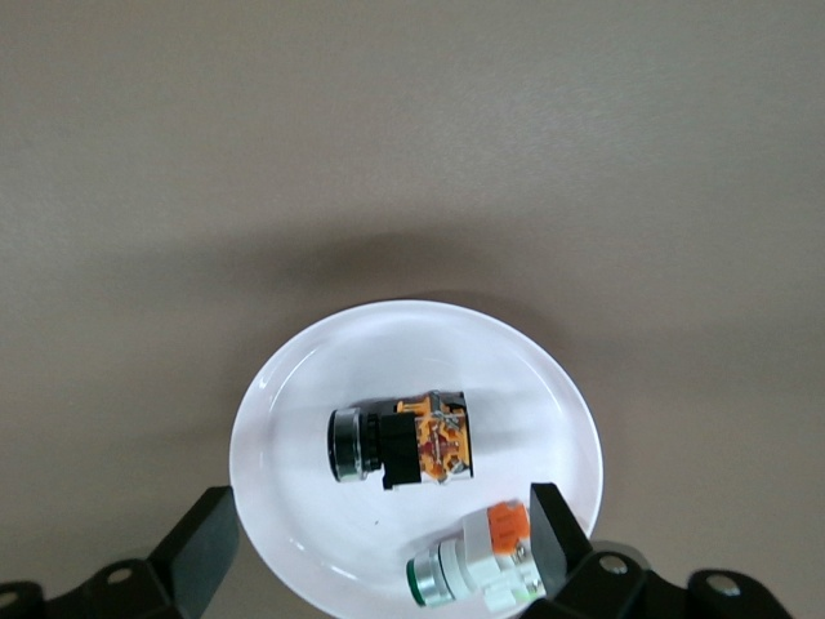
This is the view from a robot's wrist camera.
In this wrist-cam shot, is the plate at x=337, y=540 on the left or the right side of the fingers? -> Left
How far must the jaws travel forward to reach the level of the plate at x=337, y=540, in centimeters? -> 10.4 centimeters
